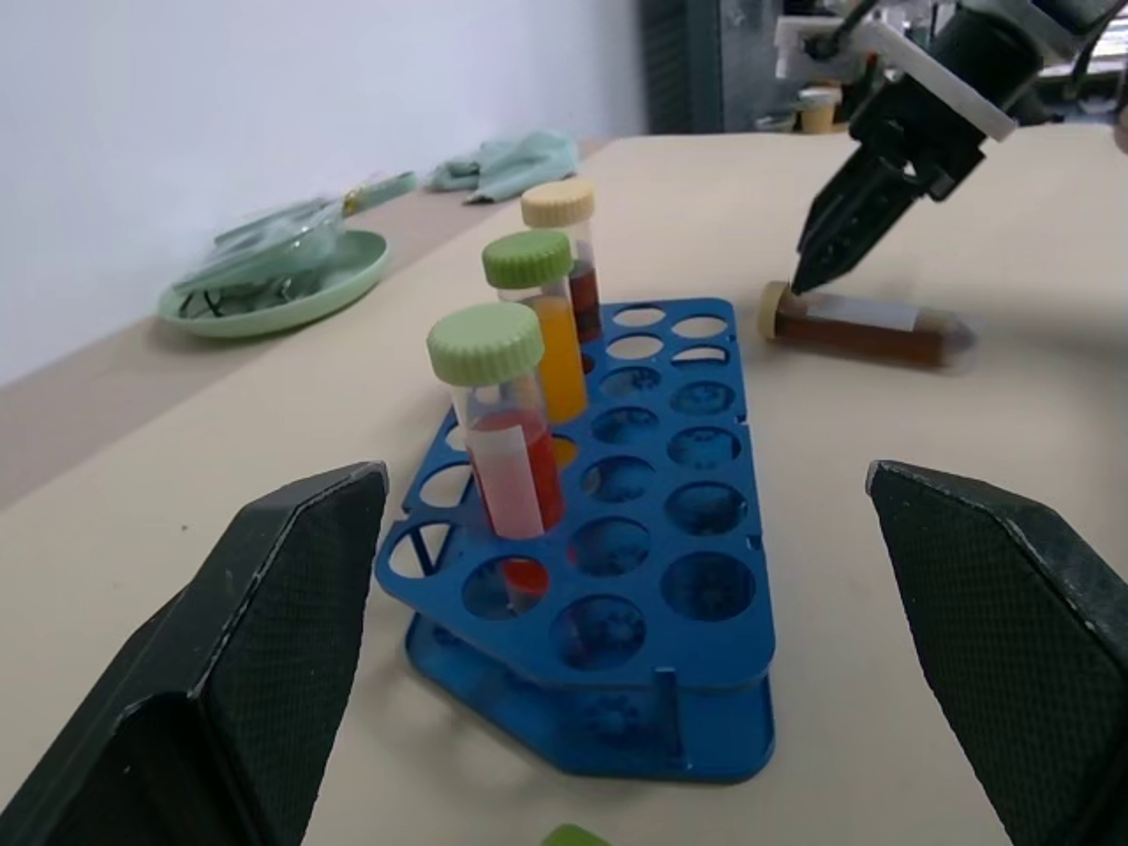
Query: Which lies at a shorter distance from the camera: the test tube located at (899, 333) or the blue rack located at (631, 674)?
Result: the blue rack
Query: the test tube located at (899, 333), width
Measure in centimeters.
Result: roughly 3.0 cm
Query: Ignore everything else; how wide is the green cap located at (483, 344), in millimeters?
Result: roughly 32 mm
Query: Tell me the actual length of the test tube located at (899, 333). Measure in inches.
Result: roughly 4.3 in
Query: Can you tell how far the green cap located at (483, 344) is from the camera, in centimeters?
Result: roughly 19.7 cm
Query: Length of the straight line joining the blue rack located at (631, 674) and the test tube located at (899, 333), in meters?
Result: roughly 0.263 m
